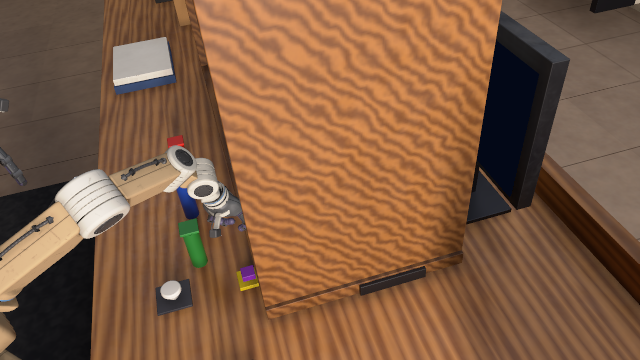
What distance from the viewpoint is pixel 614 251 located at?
1.300m

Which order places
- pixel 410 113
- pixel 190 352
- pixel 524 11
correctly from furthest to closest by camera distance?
pixel 524 11 → pixel 190 352 → pixel 410 113

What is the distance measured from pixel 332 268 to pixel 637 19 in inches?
170.33

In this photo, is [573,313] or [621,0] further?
[621,0]

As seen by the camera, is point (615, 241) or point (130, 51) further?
point (130, 51)

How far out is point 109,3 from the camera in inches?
115.82

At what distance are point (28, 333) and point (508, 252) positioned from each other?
2173 mm

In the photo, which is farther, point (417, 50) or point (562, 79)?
point (562, 79)

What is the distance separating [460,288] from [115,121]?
1.433m

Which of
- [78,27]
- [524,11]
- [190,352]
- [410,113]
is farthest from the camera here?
[78,27]

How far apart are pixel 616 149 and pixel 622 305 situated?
7.207ft

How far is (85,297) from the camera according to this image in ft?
8.391

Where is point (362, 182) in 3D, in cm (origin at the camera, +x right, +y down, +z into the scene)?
(9.0, 0.5, 111.4)

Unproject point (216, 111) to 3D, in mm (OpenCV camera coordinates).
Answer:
(-386, -256, 1958)

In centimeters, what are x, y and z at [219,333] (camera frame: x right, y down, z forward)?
(-24.6, 37.5, 128.4)

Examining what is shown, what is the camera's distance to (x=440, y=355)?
119.9 cm

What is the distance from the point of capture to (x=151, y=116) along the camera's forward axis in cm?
203.7

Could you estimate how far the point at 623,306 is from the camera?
1.261 meters

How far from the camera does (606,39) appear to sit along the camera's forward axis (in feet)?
13.582

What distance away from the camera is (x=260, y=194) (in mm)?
1052

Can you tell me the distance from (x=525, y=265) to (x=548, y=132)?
1.335ft

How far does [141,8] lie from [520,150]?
7.734 ft

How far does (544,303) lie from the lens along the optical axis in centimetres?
128.3
